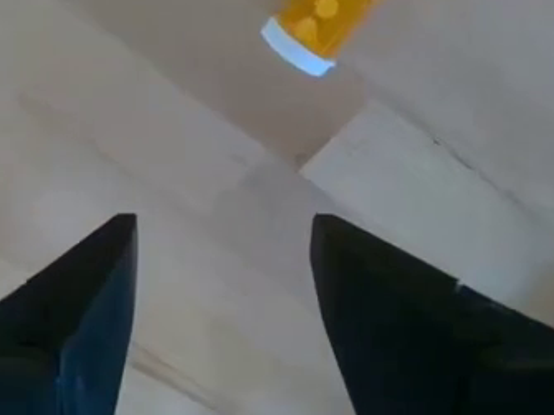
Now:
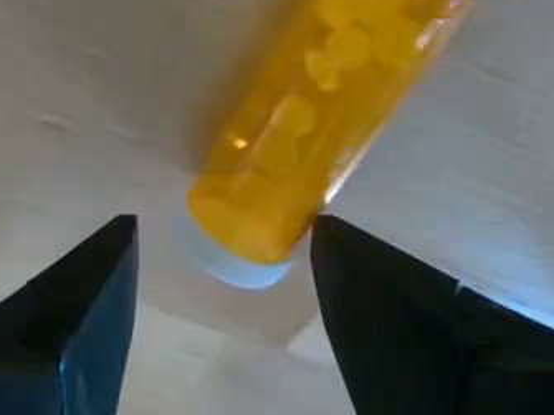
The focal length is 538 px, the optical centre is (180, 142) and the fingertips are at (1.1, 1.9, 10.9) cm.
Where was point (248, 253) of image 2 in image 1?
[304, 47]
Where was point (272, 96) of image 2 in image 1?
out of view
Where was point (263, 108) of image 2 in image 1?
out of view
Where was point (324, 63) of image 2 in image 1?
out of view
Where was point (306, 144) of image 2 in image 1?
[346, 0]
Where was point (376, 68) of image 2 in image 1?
out of view
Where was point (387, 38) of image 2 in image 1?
out of view
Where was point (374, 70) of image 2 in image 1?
out of view
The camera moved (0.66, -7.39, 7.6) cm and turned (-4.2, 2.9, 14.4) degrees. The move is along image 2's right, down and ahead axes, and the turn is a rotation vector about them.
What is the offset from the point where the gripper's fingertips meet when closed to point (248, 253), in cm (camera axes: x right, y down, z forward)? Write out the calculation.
In image 1: (304, 47)
Lens distortion: small
With the camera's turn undone = (304, 47) rotated by (4.2, -2.9, -14.4) degrees = (245, -18)
Parallax in y = -18 − 253 = -271 px
Pixels from centre = -18 − 142 = -160 px
Depth = (focal length × move down − pixels from centre × move ahead) / parallax = (538 × (-7.39) − (-160) × 7.6) / (-271) = (-3975.82 − (-1216)) / (-271) = -2759.82 / (-271) = 10.2 cm
Right of the camera = (x − centre x) × depth / focal length = (248 − 180) × 10.2 / 538 = 1.3 cm
Down from the camera = (y − centre y) × depth / focal length = (253 − 142) × 10.2 / 538 = 2.1 cm
Offset = (right, down, depth) − fingertips = (1.3, 2.1, 10.2) − (1.1, 1.9, 10.9) = (0.2, 0.2, -0.7) cm
Would closing now pinch that exact spot? yes
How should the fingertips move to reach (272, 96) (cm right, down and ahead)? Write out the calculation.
In image 1: out of view, so can't triangulate
Estimated depth ≈ 9.9 cm
Right of the camera = (x − centre x) × depth / focal length = (272 − 180) × 9.9 / 538 = 1.7 cm
Down from the camera = (y − centre y) × depth / focal length = (96 − 142) × 9.9 / 538 = -0.8 cm
Offset = (right, down, depth) − fingertips = (1.7, -0.8, 9.9) − (1.1, 1.9, 10.9) = (0.6, -2.7, -1.0) cm
Would closing now pinch that exact spot? no
